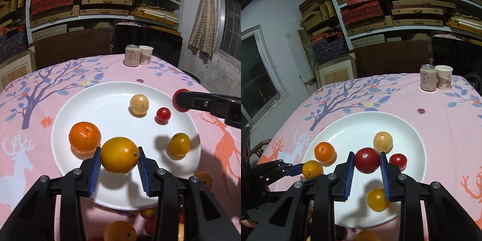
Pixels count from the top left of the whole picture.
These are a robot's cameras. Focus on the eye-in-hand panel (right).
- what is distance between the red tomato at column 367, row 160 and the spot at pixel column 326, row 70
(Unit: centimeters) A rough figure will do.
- 156 cm.
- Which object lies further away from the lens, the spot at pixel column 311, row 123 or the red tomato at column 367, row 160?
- The spot at pixel column 311, row 123.
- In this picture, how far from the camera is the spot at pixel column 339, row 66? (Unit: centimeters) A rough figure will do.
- 130 cm.
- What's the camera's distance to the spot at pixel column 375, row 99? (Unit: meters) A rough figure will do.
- 0.40 m.
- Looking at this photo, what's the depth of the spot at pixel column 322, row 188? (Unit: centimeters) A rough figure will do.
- 6 cm.
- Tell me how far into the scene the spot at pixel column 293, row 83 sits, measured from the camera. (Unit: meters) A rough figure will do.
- 1.27 m.
